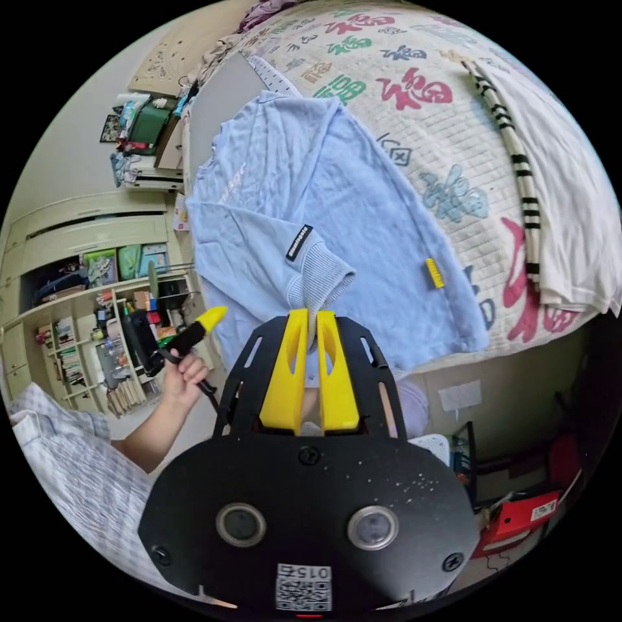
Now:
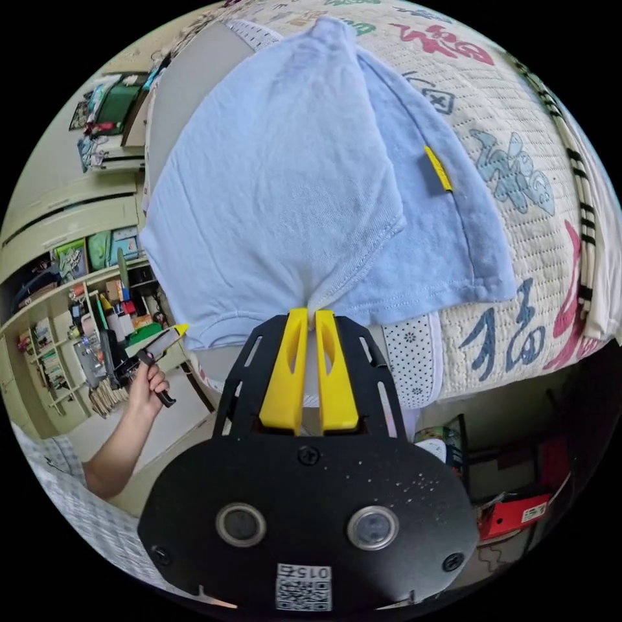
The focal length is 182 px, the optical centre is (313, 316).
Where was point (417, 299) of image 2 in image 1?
[386, 286]
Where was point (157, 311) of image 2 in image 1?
[181, 324]
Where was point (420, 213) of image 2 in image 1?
[385, 235]
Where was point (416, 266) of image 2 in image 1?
[384, 266]
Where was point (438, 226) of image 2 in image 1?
[396, 241]
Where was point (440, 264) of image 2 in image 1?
[399, 264]
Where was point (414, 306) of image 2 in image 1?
[385, 290]
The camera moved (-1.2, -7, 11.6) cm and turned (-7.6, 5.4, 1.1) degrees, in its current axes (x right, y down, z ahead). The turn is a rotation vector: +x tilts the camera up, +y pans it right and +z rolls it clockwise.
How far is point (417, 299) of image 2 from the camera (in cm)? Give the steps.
Match in image 1: (386, 286)
Lens distortion: too large to triangulate
Depth by eye ~ 16.3 cm
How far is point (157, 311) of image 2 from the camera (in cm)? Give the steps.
Match in image 1: (181, 324)
Lens distortion: too large to triangulate
Depth by eye ~ 210.7 cm
